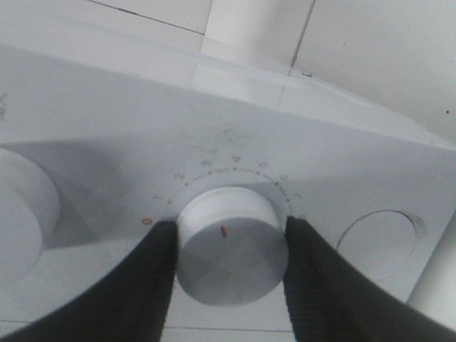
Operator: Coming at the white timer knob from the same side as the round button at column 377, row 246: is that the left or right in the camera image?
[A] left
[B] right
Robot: B
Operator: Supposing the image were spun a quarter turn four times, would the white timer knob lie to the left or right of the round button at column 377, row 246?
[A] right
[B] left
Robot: B
